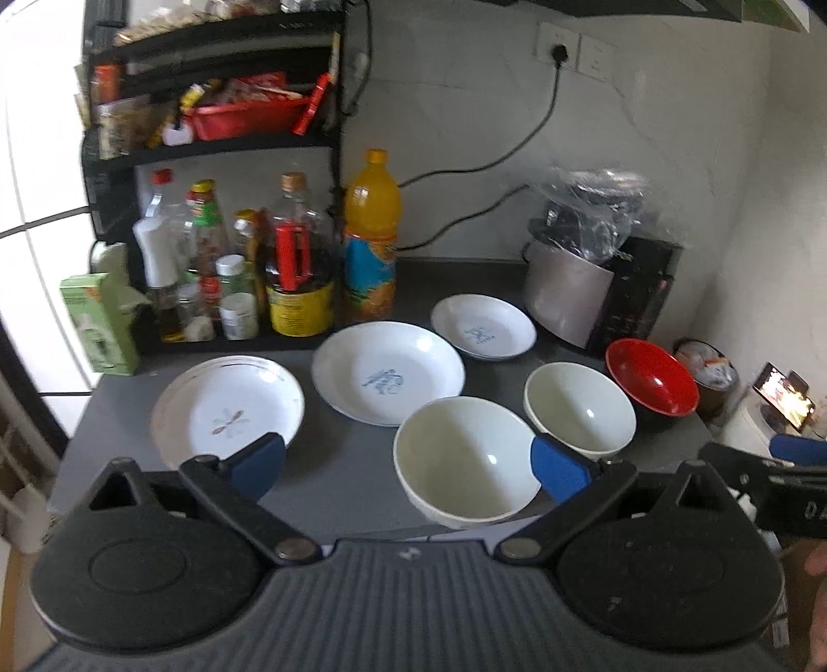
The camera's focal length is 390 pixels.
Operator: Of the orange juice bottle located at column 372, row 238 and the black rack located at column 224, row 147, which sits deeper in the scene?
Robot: the orange juice bottle
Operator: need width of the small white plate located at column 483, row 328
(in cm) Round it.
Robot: about 18 cm
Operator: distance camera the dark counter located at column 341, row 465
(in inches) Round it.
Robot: about 17 in
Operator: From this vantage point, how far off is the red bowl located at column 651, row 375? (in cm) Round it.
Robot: about 55 cm
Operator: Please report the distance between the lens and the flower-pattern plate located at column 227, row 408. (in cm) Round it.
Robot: about 47 cm
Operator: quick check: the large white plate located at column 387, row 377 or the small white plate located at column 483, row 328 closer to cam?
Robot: the large white plate
